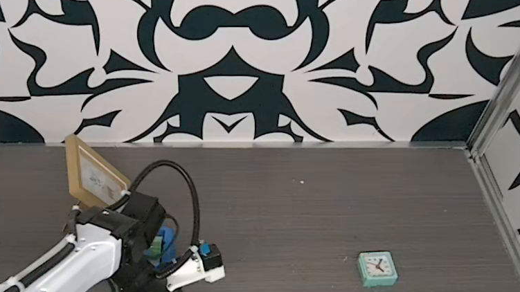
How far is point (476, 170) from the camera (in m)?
1.236
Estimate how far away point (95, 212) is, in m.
0.663
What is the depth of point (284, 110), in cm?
120.2
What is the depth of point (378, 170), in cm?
125.4
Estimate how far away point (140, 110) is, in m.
1.198
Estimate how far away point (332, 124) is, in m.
1.228
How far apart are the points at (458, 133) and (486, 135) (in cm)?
6.1
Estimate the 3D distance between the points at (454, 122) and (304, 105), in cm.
35.5
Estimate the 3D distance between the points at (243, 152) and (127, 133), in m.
0.277
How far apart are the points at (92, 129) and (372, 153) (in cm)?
66.6
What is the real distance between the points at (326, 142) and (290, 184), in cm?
17.9
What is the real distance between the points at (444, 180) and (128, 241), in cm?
85.1
